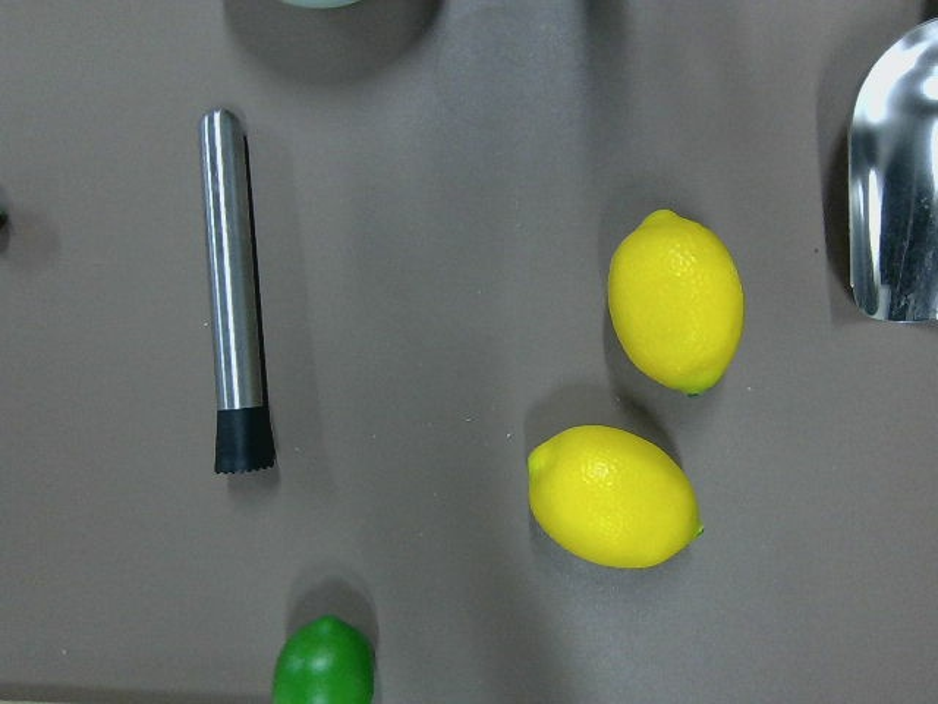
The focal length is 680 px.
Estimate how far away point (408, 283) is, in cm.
39.1
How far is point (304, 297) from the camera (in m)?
0.40
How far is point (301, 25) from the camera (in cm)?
40.1
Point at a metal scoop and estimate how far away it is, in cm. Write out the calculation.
Location: (894, 128)
Endpoints: (893, 46), (893, 320)
Span in the image = 320 - 46 = 274 px
Real span ≈ 13.7 cm
Distance from the camera = focal length * real span / span in the image = 680 * 13.7 / 274 = 34.0 cm
